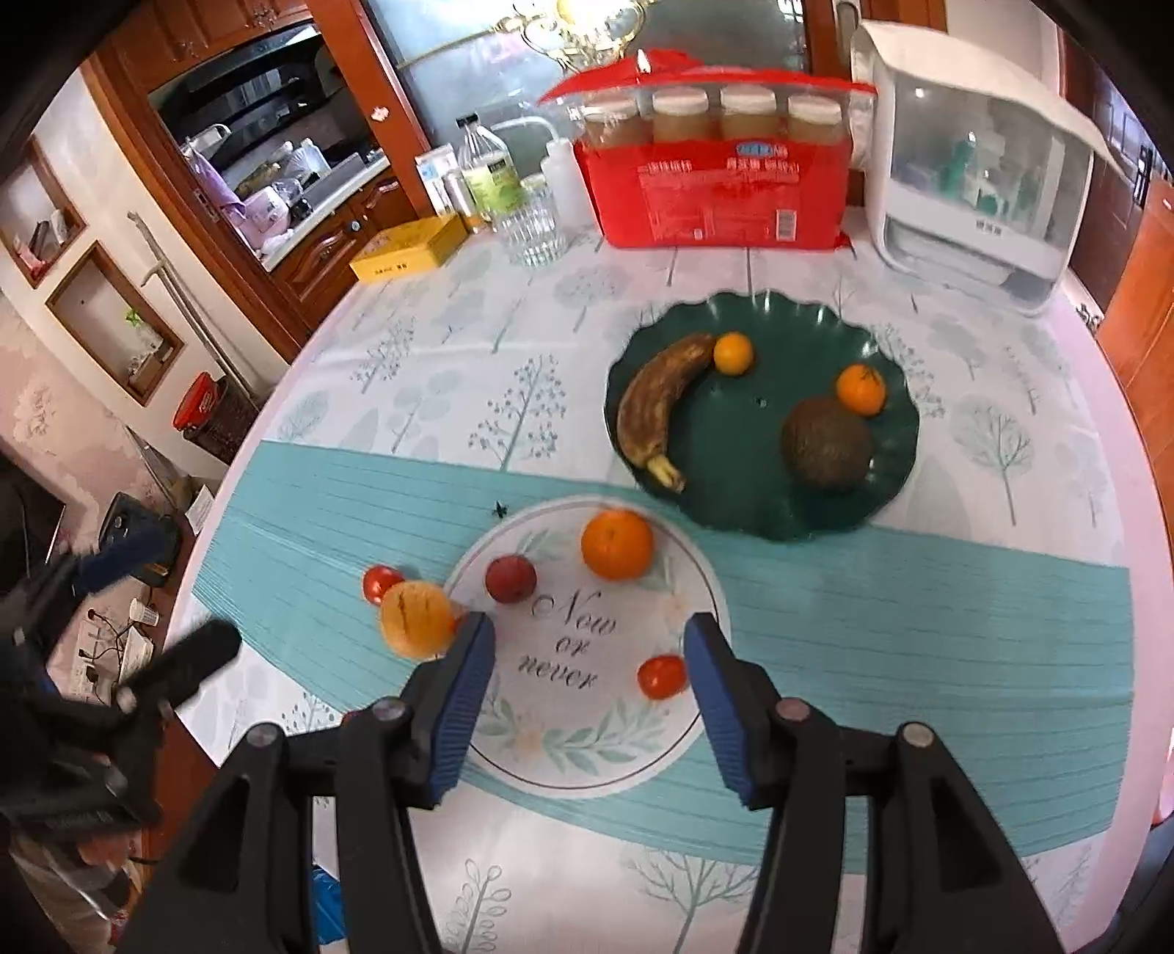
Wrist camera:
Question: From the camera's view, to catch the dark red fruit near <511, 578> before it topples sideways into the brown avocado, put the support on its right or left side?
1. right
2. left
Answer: 1.

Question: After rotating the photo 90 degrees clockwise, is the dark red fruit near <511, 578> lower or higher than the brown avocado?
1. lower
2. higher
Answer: 2.

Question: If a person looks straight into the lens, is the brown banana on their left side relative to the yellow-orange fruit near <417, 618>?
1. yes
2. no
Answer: 1.

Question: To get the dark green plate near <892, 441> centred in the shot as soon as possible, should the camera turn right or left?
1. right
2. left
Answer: 1.

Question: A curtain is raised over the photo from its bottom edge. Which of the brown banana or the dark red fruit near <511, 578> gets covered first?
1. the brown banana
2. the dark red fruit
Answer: 2.

